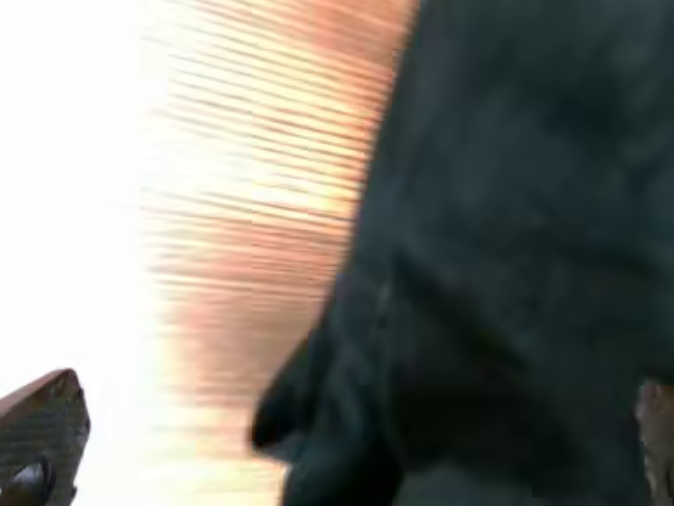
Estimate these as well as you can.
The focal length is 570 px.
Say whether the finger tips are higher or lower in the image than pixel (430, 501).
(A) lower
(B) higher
B
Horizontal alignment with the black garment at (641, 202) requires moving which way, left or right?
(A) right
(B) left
A
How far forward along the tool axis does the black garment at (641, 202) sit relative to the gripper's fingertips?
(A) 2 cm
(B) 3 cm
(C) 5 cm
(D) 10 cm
D
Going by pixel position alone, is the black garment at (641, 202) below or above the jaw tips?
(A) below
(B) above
B
